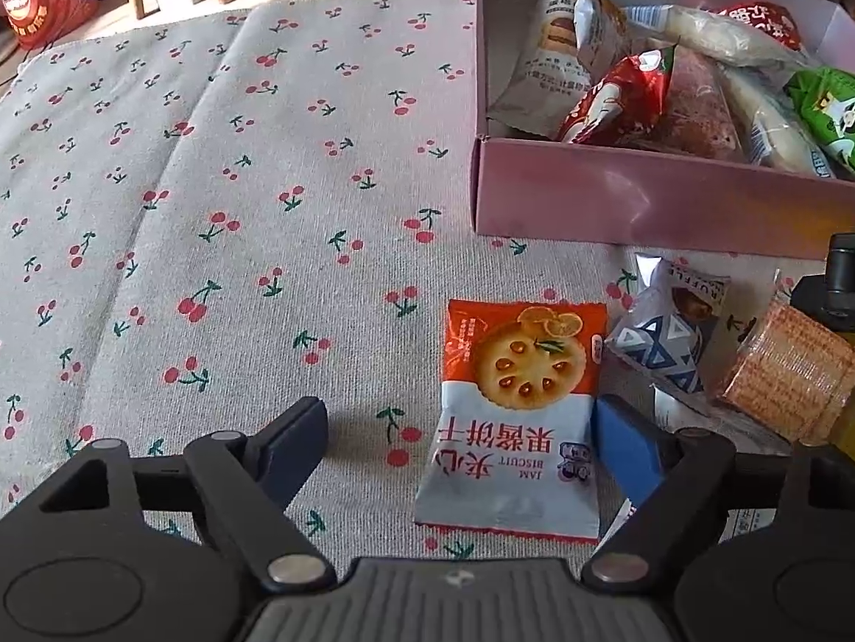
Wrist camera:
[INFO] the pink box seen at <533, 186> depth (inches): 6.9
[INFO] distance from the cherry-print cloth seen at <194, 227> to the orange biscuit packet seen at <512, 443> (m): 0.149
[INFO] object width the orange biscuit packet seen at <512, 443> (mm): 39
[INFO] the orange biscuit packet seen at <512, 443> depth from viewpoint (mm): 138
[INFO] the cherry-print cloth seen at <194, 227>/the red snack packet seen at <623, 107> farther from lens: cherry-print cloth
